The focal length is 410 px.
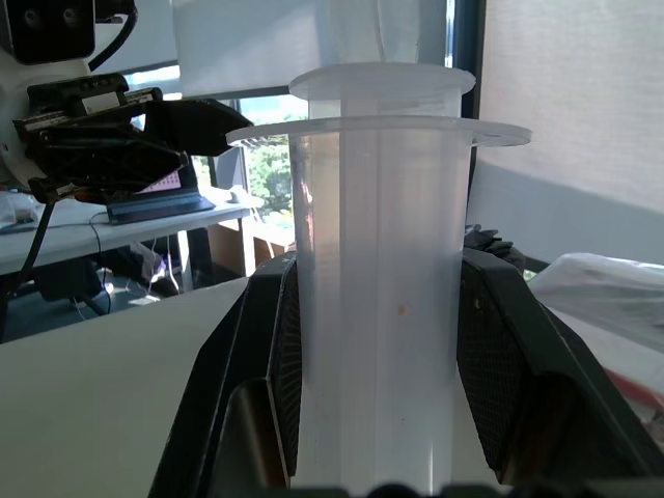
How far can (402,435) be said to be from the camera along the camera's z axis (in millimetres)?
90

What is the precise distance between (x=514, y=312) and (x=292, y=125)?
2.03 inches

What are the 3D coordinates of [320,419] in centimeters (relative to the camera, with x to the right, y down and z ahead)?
(-0.1, 3.8, 9.2)

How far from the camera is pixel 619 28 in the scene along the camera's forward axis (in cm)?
58.9

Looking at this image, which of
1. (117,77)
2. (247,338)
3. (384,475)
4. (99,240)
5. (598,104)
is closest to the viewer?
(247,338)

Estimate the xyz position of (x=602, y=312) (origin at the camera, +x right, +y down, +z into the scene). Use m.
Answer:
(0.293, 0.068, 0.430)

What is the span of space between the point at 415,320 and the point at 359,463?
37 millimetres

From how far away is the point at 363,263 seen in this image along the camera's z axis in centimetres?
7.9

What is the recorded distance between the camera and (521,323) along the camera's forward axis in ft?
0.216

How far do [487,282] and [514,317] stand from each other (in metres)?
0.011

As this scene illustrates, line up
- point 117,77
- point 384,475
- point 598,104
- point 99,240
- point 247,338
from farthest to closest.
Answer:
1. point 99,240
2. point 598,104
3. point 117,77
4. point 384,475
5. point 247,338

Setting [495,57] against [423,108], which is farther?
[495,57]

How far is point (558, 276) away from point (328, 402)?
52.1 cm

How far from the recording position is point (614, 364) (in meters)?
0.351

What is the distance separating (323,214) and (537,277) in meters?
0.524

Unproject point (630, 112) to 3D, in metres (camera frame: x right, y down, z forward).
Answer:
(0.457, -0.206, 0.609)

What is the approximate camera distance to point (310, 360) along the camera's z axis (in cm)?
9.0

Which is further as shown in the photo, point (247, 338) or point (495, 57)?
point (495, 57)

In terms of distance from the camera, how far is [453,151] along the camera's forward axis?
0.077 m

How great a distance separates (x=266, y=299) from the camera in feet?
0.255

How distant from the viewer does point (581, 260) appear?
543 millimetres

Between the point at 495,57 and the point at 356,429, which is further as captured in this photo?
the point at 495,57

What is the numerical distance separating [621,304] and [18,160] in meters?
0.544
